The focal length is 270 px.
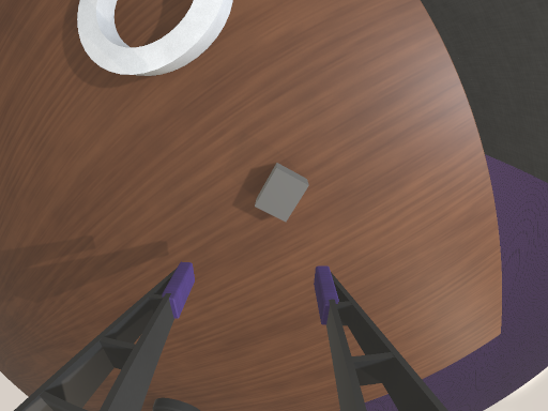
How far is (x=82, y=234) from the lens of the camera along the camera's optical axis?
220 mm

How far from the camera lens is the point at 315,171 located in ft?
0.626

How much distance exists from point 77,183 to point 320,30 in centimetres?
23.4

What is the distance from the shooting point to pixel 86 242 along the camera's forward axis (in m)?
0.224

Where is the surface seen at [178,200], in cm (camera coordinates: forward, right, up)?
(20.3, -7.5, 0.4)

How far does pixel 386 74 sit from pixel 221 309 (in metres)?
0.247

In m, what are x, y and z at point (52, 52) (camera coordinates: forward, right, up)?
(0.152, -0.191, 0.132)

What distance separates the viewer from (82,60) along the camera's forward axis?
0.515 ft

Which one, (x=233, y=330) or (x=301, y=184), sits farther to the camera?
(x=233, y=330)

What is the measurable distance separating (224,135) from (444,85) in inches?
6.63

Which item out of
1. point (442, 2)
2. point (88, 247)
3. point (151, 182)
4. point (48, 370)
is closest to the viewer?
point (151, 182)

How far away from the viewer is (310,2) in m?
0.144

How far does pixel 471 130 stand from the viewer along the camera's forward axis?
0.561 feet

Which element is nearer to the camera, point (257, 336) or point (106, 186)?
point (106, 186)

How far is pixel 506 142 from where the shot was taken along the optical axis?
51.2 cm

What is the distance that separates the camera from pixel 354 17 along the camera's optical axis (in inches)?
5.76

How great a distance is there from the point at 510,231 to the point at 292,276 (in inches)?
60.01
